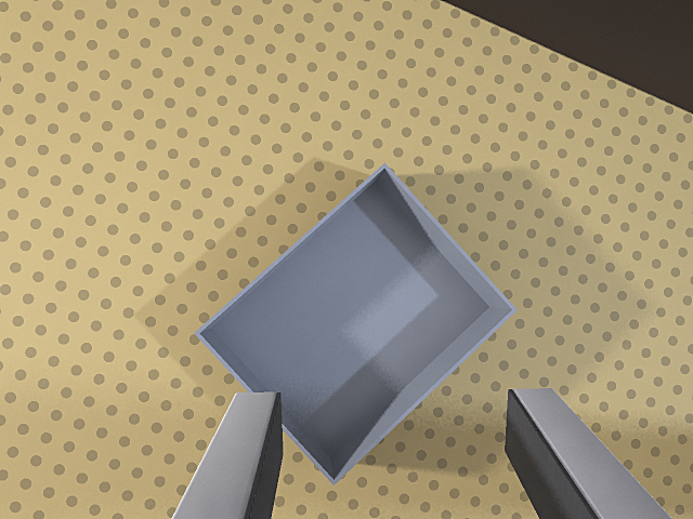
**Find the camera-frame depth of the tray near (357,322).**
~33 cm.

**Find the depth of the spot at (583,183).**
~35 cm.

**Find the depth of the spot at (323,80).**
~34 cm.

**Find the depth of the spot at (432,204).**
~34 cm.

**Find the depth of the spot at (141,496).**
~32 cm.

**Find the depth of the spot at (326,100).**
~34 cm.

